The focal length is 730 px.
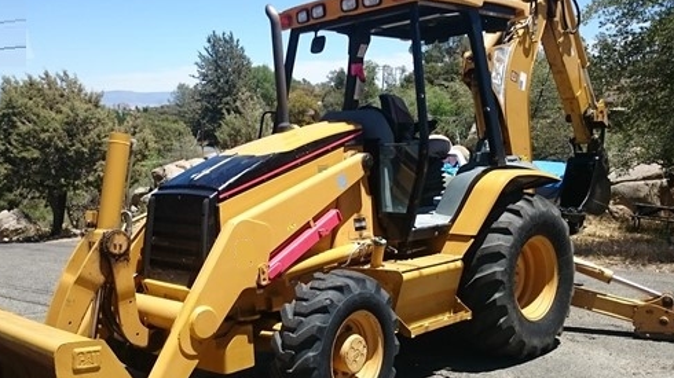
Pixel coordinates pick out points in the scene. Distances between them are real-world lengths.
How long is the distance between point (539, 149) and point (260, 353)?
15.1 metres

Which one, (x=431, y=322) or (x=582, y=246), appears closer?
(x=431, y=322)

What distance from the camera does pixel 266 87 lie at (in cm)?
5319

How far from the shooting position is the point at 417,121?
5357 millimetres

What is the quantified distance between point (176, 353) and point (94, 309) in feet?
2.44

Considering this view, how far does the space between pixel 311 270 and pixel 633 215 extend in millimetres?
12257

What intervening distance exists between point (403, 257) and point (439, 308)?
459mm

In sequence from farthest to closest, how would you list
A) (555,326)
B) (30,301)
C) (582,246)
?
(582,246) → (30,301) → (555,326)

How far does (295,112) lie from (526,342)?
3.27m

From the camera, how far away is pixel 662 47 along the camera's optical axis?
11.4 m

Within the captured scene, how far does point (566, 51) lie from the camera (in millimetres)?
7316

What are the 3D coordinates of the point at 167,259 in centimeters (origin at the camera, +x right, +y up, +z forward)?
(-108, -45, 458)

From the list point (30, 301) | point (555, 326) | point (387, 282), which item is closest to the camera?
point (387, 282)

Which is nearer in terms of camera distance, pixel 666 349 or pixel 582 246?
pixel 666 349

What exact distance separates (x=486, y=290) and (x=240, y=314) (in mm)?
1927

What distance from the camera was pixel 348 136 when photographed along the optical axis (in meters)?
5.20

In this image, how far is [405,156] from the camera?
520 centimetres

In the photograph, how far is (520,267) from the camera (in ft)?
20.0

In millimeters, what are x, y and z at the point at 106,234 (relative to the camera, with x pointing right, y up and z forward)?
(-1269, -250, 3960)

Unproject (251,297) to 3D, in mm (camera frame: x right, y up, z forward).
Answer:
(-534, -675, 4495)

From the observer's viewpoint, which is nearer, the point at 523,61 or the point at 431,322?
the point at 431,322

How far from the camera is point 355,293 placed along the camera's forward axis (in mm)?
4166

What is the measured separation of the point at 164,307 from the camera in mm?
4256
